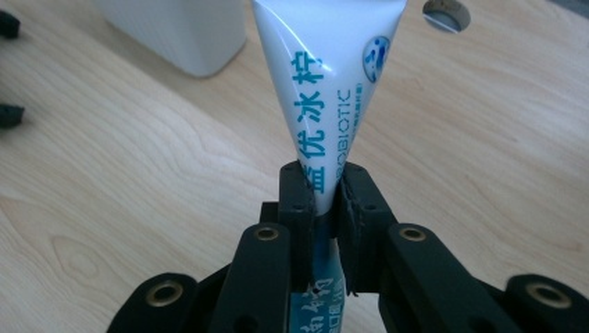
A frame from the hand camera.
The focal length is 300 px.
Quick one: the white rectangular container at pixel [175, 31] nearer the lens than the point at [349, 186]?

No

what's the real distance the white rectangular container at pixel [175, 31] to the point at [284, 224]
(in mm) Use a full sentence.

The segment joining the white rectangular container at pixel [175, 31] and the point at [284, 224] has a length of 201 millimetres.

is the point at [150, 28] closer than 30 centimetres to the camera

Yes

